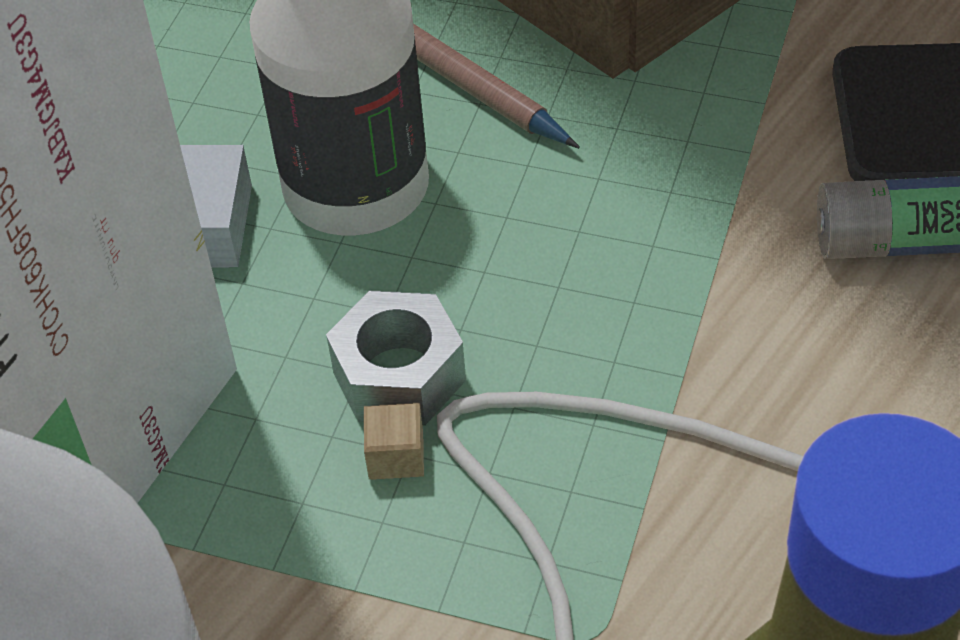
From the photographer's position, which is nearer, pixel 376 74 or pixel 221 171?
pixel 376 74

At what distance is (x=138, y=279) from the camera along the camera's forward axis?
1.662 feet

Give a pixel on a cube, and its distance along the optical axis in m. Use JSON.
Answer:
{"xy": [393, 441], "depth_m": 0.541}

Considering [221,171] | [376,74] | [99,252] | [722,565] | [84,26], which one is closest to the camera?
[84,26]

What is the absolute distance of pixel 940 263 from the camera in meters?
0.599

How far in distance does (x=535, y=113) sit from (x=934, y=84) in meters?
0.147

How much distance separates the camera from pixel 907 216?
0.583m

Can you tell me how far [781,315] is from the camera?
588mm

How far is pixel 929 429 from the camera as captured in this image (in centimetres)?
27.5

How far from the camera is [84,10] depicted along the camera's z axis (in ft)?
1.442

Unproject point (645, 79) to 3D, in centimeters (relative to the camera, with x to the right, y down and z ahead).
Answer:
(6.3, -9.1, 66.4)

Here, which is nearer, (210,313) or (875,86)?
(210,313)

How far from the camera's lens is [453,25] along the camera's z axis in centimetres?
68.9

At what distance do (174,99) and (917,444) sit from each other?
450 millimetres

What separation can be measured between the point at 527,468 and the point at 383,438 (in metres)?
0.047

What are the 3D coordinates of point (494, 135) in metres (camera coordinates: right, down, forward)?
(0.005, -0.068, 0.649)

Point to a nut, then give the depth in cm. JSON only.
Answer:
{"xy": [395, 330], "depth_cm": 57.9}

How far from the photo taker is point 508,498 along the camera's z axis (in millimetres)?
540

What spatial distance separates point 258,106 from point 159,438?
0.543 feet
